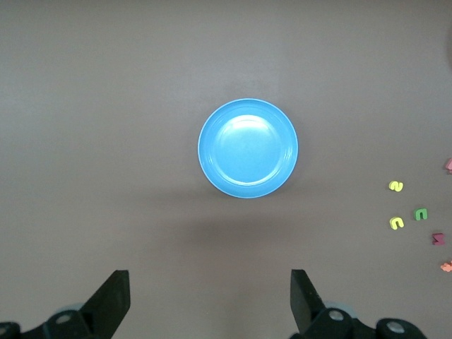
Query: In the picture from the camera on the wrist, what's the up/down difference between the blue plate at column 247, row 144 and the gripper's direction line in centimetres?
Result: 8.5 cm up
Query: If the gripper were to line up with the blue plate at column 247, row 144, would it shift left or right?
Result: right
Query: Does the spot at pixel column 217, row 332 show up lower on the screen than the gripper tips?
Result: yes
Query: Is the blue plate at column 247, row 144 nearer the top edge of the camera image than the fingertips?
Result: yes
